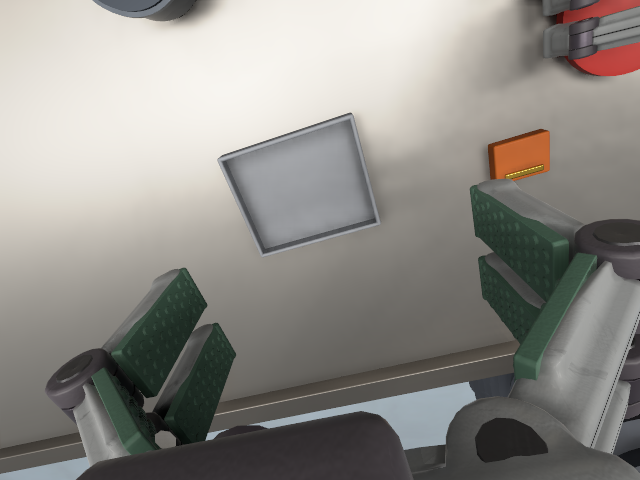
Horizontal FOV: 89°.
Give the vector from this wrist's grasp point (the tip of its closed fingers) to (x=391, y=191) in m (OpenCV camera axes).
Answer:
(0.064, -0.065, 0.189)

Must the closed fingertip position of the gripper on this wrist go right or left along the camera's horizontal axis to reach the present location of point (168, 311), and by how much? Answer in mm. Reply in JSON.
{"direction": "left", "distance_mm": 60}

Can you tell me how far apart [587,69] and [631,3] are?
4.7cm

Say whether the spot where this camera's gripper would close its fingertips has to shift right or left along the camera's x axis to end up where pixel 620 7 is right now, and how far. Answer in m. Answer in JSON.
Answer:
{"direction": "right", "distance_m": 0.221}

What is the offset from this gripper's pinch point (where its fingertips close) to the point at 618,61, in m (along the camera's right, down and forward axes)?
(0.235, -0.162, 0.129)

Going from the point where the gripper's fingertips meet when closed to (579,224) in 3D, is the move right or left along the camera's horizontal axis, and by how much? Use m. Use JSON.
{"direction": "right", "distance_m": 0.056}

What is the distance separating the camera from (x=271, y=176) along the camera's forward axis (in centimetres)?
31.2

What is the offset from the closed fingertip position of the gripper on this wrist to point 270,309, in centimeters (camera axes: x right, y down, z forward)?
(-6.6, 6.6, 25.7)

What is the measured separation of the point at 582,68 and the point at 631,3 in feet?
0.16

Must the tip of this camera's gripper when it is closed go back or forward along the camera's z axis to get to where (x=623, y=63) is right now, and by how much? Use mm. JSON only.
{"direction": "forward", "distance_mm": 129}

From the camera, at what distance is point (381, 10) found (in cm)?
25.7

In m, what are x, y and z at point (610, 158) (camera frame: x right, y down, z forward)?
(0.273, -0.077, 0.307)

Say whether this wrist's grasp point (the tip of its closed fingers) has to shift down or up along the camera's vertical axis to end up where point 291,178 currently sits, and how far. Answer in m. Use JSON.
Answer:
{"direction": "up", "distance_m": 0.076}

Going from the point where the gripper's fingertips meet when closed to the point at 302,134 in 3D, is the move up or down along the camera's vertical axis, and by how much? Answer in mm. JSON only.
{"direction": "up", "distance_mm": 109}

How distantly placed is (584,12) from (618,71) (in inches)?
2.29

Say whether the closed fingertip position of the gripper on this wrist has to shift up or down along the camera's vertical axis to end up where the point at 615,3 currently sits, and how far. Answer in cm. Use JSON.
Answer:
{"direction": "up", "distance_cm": 19.6}

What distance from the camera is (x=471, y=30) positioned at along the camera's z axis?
26.3 centimetres

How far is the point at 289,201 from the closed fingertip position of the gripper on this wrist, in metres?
0.20

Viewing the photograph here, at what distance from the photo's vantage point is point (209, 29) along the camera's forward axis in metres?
0.27

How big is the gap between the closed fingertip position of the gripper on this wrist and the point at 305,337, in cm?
29.7
